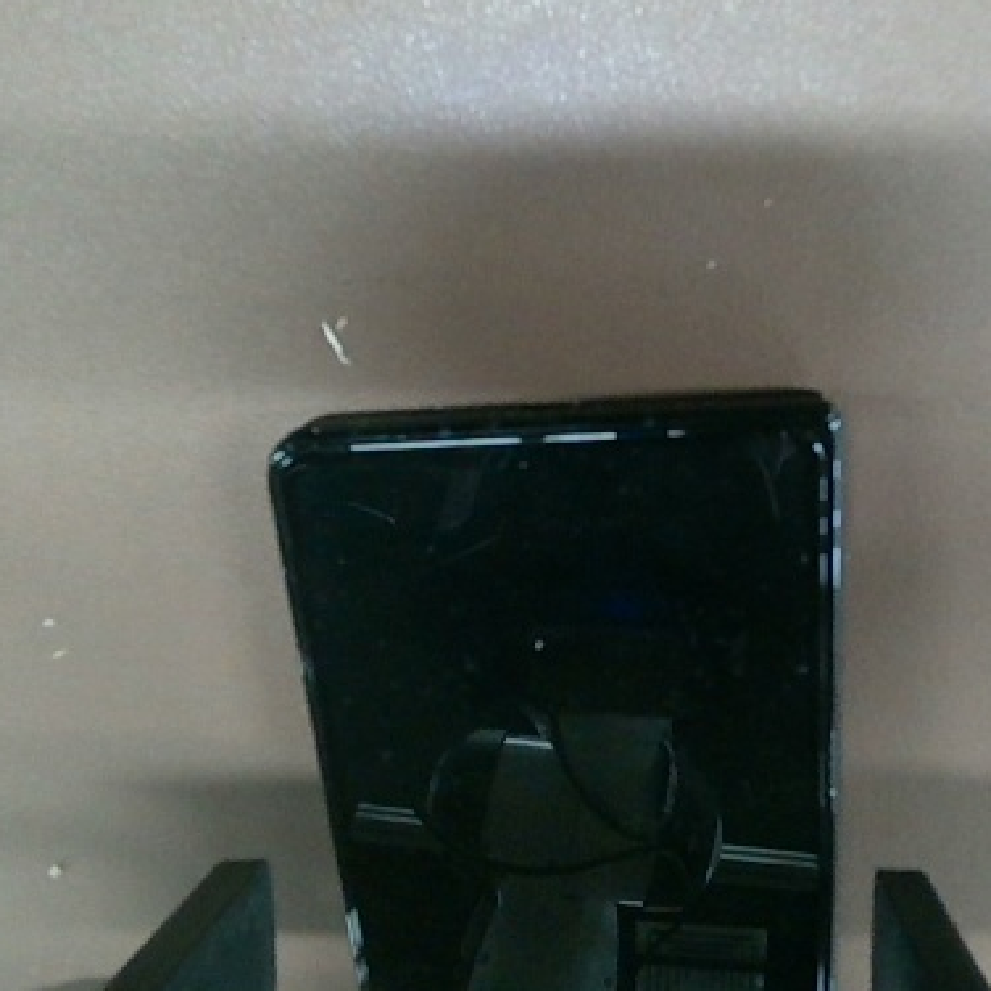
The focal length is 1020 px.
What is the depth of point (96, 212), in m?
0.122
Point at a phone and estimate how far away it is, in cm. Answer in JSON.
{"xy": [565, 610], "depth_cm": 12.8}
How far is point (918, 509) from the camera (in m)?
0.136
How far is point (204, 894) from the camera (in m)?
0.136
